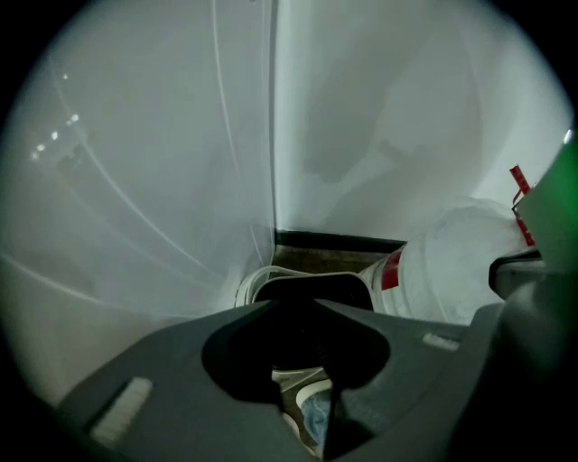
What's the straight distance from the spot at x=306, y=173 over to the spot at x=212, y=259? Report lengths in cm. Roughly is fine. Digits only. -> 23
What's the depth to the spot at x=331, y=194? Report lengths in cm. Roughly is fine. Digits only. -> 29
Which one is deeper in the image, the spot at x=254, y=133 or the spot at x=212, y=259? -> spot at x=254, y=133
